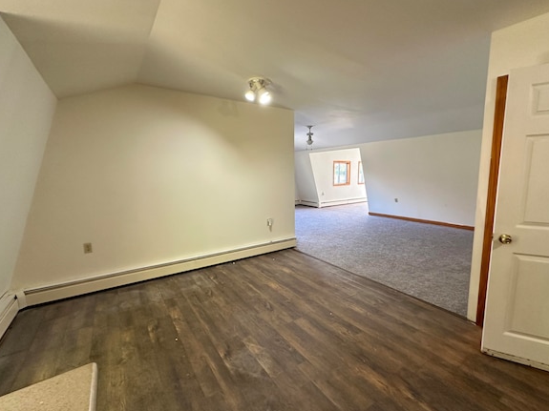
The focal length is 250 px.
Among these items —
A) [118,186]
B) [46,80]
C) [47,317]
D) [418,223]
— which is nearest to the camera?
[46,80]

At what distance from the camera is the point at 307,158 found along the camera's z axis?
8.24m

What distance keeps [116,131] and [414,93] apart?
349 centimetres

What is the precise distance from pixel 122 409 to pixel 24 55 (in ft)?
7.23

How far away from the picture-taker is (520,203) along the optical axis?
1.60 metres

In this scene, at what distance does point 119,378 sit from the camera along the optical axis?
1.68m

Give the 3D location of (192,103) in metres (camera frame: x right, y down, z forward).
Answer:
(-1.03, -1.29, 3.20)

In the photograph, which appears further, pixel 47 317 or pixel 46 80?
pixel 47 317

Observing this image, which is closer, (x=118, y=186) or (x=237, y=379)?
(x=237, y=379)

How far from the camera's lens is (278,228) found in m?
4.12

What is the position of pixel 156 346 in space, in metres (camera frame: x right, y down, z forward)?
(-0.91, 1.09, 1.98)

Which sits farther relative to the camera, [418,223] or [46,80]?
[418,223]

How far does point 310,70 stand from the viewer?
95.0 inches

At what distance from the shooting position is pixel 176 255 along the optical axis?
3.30 metres

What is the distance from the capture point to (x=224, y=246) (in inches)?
144

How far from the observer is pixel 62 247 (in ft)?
8.83

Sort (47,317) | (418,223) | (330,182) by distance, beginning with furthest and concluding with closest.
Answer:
(330,182), (418,223), (47,317)

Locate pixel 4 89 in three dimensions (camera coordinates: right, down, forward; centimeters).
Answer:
(-155, -67, 148)

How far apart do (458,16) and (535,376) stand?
91.7 inches

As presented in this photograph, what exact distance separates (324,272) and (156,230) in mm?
2169

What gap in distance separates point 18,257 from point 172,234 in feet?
4.61

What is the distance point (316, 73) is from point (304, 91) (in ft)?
1.73

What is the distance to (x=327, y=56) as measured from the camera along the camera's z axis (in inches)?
84.0
